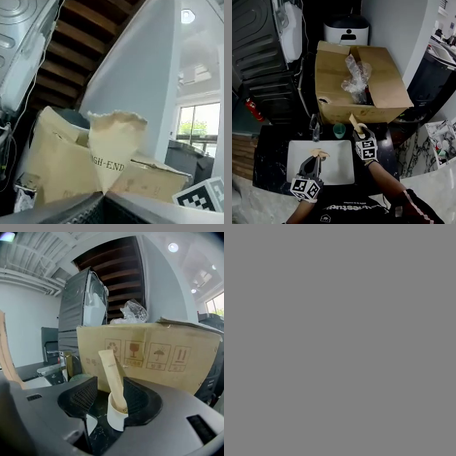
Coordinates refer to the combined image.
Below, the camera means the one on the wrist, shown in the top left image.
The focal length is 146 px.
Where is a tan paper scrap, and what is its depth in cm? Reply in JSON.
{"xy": [115, 144], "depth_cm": 11.0}
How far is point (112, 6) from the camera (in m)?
1.31
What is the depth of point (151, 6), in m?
1.38
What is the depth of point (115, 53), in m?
1.87
